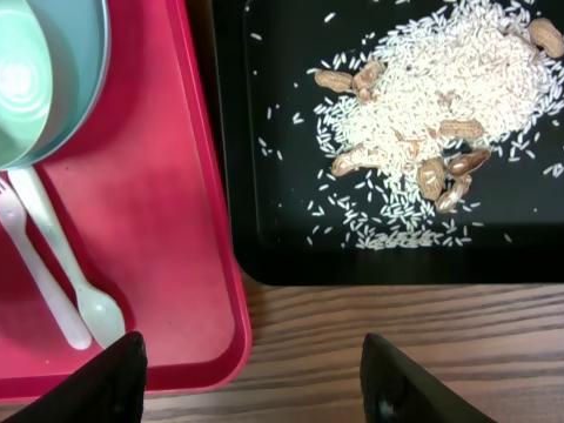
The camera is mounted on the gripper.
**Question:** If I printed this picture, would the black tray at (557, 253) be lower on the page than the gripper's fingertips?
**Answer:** No

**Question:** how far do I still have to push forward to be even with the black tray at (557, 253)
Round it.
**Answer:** About 13 cm

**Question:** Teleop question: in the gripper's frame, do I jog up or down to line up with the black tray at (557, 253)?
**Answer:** Down

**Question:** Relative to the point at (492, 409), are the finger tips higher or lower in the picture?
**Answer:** Higher

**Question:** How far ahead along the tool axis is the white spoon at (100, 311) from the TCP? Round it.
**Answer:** About 16 cm

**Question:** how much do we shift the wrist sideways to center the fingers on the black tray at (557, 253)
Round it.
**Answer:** Right by 19 cm

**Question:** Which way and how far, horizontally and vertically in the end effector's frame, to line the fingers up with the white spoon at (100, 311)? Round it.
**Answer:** Left by 12 cm, down by 12 cm

